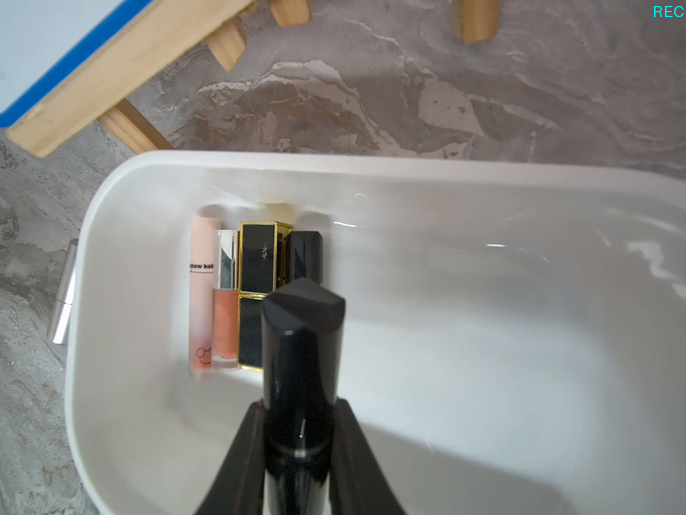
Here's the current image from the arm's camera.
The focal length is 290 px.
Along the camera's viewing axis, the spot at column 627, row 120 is 5.5 inches out.
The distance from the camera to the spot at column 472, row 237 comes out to 5.7 inches.
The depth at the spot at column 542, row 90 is 5.7 inches.
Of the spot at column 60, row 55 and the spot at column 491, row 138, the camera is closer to the spot at column 60, row 55.
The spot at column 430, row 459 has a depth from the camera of 5.9 inches.
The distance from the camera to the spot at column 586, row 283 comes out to 5.2 inches.
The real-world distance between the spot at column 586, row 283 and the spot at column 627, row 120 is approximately 2.7 inches.
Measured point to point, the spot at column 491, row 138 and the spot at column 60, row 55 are 7.6 inches apart.
